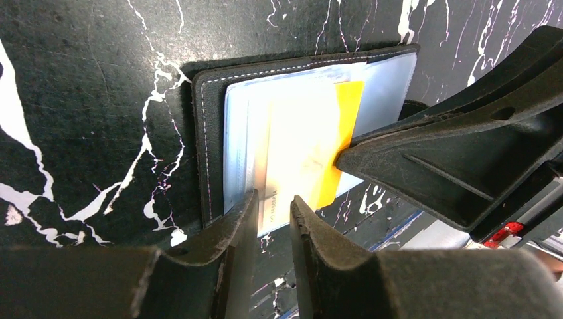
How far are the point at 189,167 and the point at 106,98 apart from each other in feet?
0.146

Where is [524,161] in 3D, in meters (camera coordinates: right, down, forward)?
(0.117, -0.001, 0.133)

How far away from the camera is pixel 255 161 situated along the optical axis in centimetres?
13.7

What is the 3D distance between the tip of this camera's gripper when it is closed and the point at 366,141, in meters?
0.063

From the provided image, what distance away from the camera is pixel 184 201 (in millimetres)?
136

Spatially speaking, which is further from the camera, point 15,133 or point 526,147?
point 526,147

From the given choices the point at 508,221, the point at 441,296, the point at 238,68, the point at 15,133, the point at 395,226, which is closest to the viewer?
the point at 441,296

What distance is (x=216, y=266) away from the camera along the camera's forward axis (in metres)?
0.059

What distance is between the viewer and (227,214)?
0.108 meters

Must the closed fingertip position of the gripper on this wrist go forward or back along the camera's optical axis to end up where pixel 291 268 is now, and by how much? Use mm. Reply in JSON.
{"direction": "forward", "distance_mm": 87}

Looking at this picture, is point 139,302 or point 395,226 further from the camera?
point 395,226

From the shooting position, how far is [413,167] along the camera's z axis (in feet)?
0.518

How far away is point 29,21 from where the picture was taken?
7.6 centimetres

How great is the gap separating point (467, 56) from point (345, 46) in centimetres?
16.9

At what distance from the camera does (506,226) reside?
14.3 cm

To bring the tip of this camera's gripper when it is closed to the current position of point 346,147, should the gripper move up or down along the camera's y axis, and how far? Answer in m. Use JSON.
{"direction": "up", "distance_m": 0.026}

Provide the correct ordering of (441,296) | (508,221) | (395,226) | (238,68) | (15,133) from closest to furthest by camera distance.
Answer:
1. (441,296)
2. (15,133)
3. (238,68)
4. (508,221)
5. (395,226)

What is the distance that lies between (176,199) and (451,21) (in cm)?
22.5

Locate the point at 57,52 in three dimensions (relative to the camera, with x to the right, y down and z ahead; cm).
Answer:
(-6.4, -3.2, 8.2)

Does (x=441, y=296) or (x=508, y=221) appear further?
(x=508, y=221)

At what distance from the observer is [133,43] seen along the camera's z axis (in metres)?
0.093

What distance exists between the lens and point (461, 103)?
0.489ft

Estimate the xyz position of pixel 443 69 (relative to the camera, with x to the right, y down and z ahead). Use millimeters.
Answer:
(140, -77, 237)

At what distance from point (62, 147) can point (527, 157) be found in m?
0.193

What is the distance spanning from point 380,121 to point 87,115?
0.538 feet

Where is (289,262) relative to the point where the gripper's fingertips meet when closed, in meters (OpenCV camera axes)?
(0.013, 0.062, 0.079)

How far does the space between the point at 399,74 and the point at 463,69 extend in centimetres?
12.7
